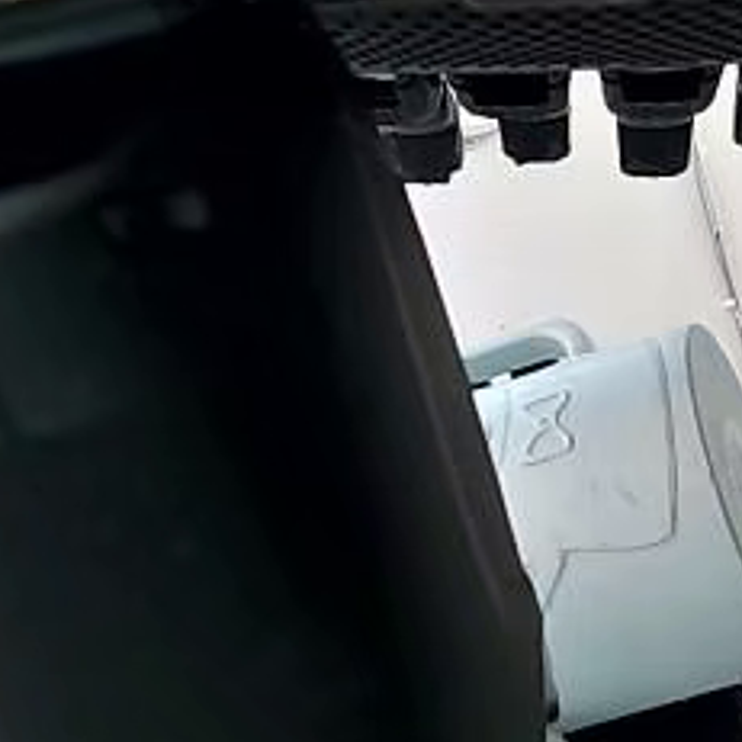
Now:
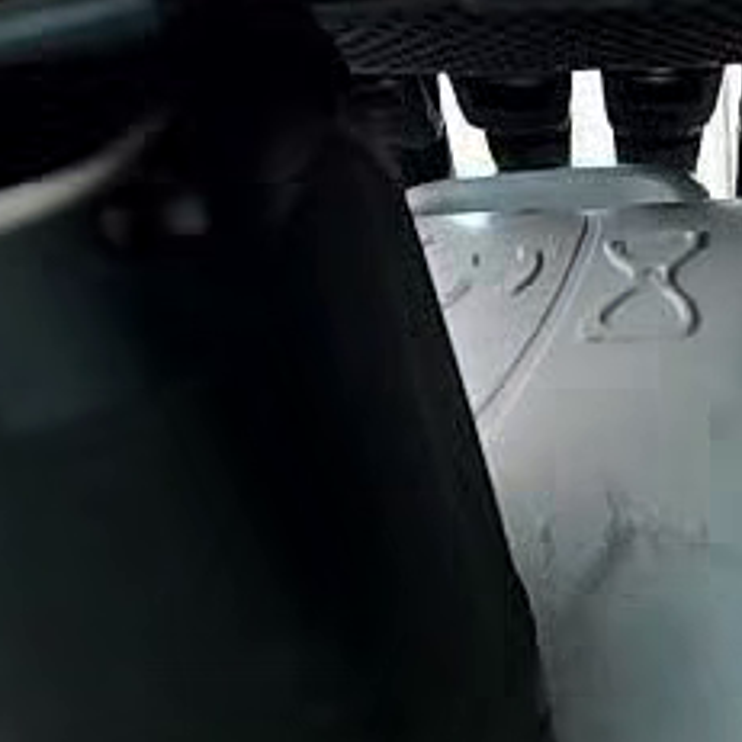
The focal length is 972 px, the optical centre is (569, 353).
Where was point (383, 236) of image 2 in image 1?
on the gripper
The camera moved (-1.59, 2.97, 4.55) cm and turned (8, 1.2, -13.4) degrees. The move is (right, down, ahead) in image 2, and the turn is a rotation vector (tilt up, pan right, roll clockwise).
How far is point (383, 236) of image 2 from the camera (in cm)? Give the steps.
In image 1: it moves with the camera, so can't triangulate
Estimated depth ≈ 6.1 cm
